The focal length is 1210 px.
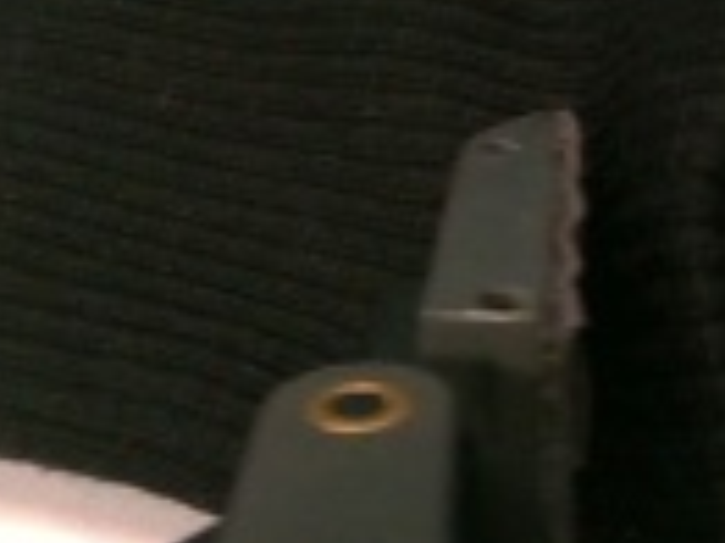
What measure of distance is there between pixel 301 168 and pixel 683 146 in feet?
0.114

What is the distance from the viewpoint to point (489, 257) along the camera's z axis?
0.247 ft

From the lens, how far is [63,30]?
0.130 m

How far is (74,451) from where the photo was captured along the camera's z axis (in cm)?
10.6

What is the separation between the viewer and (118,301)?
0.108 metres

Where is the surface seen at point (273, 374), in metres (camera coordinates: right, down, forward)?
(-0.007, 0.008, 0.102)

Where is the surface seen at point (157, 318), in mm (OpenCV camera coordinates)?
(-16, 4, 106)

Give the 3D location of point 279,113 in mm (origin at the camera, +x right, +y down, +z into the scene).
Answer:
(-7, -15, 112)

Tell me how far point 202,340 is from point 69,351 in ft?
0.039

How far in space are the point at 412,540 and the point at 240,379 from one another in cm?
4.6

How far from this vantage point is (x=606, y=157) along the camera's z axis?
95 mm

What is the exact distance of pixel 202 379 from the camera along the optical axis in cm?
10.3

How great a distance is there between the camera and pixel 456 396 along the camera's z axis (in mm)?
69

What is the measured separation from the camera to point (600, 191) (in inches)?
3.68

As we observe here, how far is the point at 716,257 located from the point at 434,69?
3.5cm

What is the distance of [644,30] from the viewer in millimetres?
97

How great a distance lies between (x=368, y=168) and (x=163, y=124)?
0.023 m

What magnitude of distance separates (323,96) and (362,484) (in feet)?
0.184
